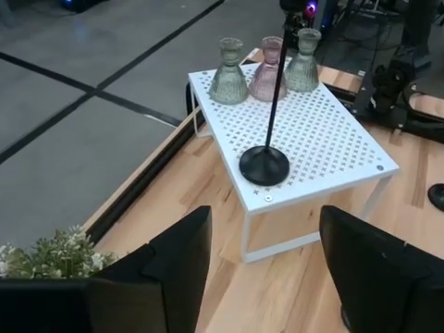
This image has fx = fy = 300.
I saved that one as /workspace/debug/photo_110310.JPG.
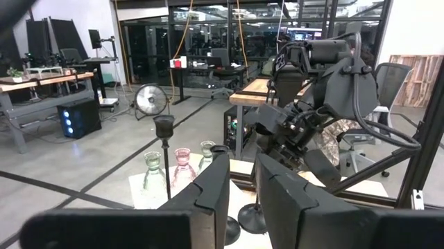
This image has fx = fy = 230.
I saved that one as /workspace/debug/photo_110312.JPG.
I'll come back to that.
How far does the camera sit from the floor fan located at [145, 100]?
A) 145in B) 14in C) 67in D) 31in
A) 145in
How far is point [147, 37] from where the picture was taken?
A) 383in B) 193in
B) 193in
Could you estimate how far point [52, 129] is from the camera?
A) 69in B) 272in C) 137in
C) 137in
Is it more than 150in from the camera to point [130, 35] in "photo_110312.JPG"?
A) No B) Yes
B) Yes
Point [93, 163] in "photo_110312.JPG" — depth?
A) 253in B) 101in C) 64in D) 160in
B) 101in
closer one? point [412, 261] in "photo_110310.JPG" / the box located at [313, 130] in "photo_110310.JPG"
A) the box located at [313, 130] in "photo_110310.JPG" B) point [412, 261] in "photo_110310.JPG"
B) point [412, 261] in "photo_110310.JPG"
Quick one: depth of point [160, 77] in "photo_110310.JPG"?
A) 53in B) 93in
B) 93in
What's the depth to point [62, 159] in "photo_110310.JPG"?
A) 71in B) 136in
A) 71in
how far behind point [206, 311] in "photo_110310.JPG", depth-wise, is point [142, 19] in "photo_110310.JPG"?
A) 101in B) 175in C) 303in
A) 101in
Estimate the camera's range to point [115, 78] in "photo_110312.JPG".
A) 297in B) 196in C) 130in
B) 196in
